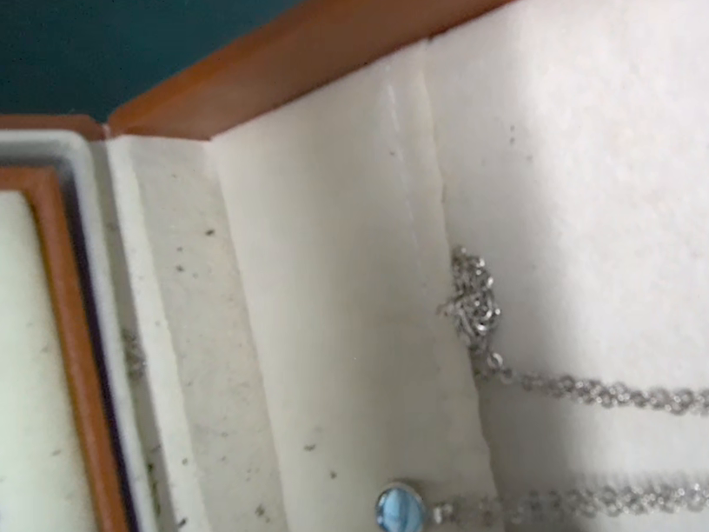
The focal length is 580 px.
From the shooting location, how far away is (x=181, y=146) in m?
0.125

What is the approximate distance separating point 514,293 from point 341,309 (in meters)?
0.034

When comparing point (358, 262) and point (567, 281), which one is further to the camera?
point (358, 262)

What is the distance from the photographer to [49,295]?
11.6 centimetres

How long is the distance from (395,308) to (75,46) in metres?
0.136

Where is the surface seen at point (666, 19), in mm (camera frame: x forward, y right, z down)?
(73, 43, -32)

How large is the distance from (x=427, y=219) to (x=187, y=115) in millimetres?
49

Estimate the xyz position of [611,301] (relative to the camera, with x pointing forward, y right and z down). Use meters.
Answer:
(0.080, 0.038, 0.005)

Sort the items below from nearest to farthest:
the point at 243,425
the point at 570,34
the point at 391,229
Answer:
the point at 570,34
the point at 391,229
the point at 243,425

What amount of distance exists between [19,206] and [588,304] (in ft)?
0.317

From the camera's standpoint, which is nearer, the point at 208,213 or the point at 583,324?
the point at 583,324

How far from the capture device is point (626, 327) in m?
0.078

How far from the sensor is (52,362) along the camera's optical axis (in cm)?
11.4

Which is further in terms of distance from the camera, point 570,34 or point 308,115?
point 308,115

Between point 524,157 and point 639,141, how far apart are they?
0.68 inches

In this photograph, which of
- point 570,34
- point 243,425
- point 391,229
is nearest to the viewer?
point 570,34

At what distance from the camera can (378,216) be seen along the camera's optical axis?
0.102 metres

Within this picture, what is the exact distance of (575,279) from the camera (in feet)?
0.272

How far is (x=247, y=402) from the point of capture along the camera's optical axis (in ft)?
0.413

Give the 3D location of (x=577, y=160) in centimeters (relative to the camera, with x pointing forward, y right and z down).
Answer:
(8.2, 3.3, -1.5)

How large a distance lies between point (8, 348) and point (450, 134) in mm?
80

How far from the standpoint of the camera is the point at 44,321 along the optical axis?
114 millimetres

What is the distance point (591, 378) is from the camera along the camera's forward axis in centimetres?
8.0
